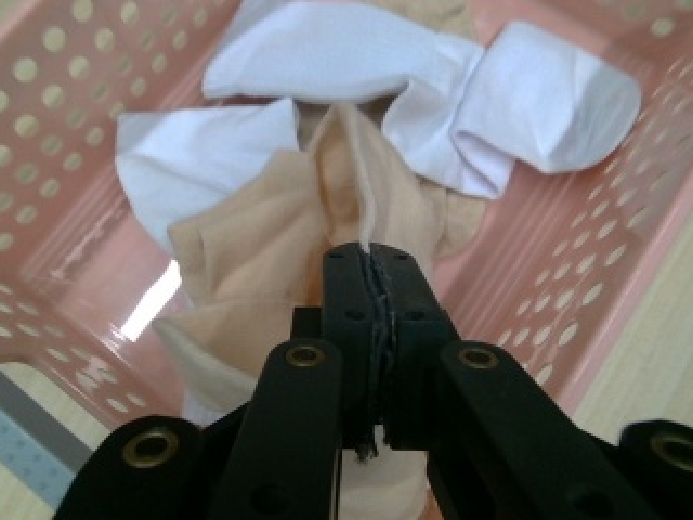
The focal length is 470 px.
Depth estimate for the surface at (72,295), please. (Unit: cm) 21 cm.
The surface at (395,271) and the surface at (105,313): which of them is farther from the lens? The surface at (105,313).
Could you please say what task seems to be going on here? Gripping a piece of fabric
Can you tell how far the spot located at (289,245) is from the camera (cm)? 16 cm.
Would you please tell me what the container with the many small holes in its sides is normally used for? Holding or carrying items
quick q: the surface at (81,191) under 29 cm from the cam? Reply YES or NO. YES.
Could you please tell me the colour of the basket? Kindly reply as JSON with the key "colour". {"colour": "pink"}
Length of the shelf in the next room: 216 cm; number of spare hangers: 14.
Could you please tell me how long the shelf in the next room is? 216 cm
